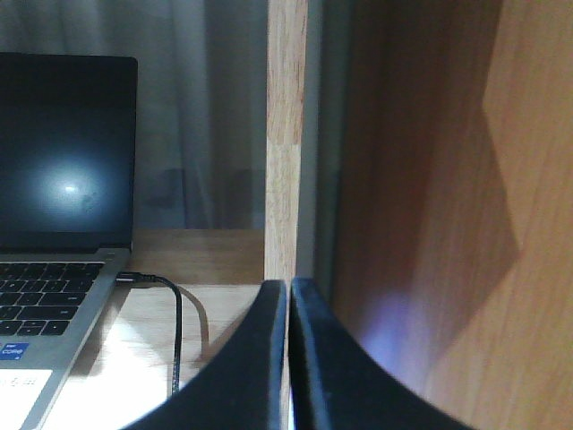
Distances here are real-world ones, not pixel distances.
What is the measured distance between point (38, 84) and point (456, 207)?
45.2cm

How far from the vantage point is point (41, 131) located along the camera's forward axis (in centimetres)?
48.9

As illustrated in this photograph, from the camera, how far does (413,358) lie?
0.480m

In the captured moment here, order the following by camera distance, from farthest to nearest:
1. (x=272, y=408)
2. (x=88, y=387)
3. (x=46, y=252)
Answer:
1. (x=46, y=252)
2. (x=88, y=387)
3. (x=272, y=408)

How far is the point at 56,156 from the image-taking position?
1.617ft

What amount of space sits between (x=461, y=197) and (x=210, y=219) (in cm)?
37.6

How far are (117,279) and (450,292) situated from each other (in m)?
0.320

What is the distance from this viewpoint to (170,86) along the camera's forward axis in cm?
59.6

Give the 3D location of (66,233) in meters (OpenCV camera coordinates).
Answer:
(-0.242, 0.036, 0.493)

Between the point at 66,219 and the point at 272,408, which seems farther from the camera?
the point at 66,219

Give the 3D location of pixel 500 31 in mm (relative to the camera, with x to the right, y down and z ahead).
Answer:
(151, -119, 315)

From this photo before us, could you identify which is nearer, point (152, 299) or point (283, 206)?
point (283, 206)

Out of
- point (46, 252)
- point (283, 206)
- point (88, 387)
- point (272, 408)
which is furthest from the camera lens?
point (46, 252)

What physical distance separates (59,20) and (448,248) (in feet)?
1.691

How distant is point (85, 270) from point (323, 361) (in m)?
0.423

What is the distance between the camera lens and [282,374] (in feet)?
0.241

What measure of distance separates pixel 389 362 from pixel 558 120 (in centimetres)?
37.6

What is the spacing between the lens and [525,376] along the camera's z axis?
311 millimetres

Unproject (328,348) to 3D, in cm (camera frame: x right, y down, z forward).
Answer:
(0.8, 2.7, 8.0)

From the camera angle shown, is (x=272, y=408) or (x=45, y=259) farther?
(x=45, y=259)

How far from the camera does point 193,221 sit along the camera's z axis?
0.642 meters

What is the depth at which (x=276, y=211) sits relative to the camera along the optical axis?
0.773 feet

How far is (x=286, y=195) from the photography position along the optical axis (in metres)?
0.231
